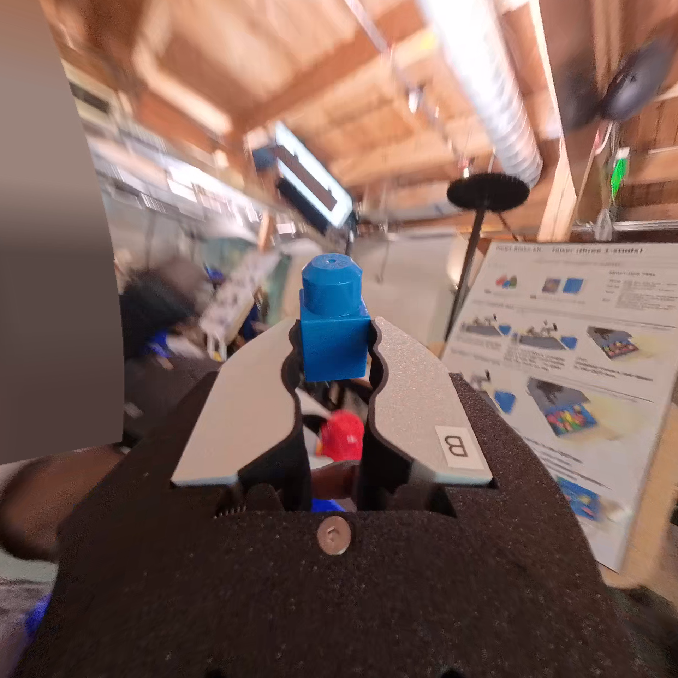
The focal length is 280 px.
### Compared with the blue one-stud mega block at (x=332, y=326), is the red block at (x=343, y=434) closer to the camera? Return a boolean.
False

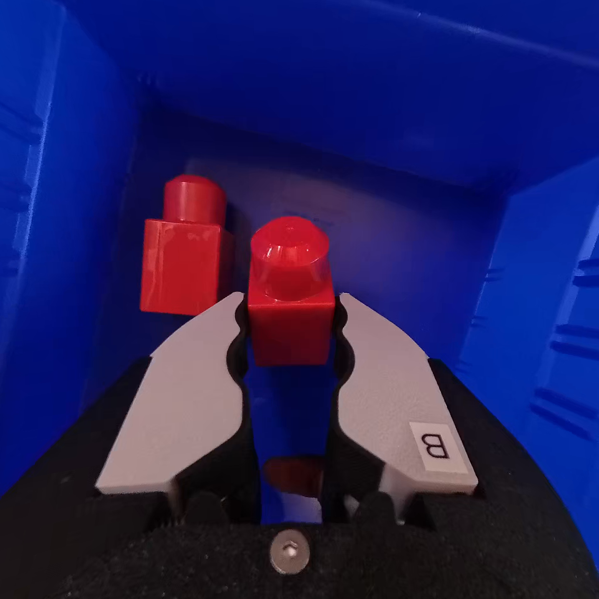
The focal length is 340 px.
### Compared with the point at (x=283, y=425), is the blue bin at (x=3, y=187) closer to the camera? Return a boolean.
True

